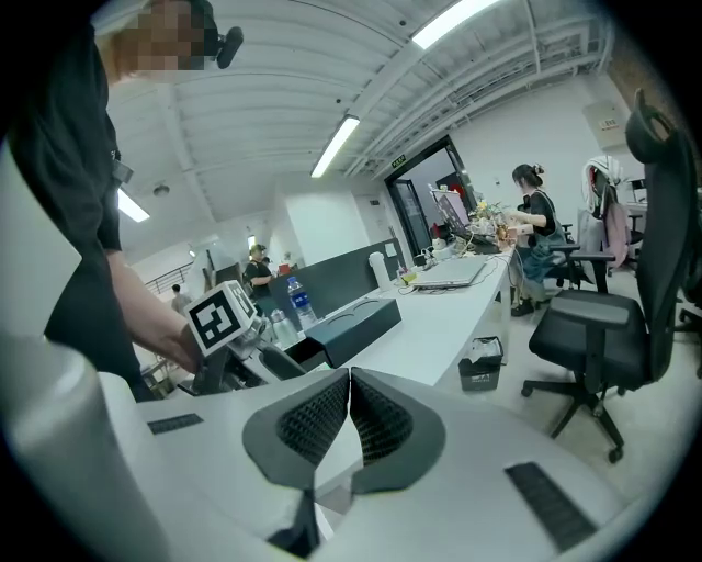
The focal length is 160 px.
<question>Where along the depth axis is the surface at <380, 134>, counting from the camera, in m? Number only.</question>
<answer>2.1</answer>
<question>What is the depth value of the small bin at <478, 363>, in m? Number only. If it isn't there, say can't see it.</question>
<answer>0.7</answer>
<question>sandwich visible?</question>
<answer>no</answer>
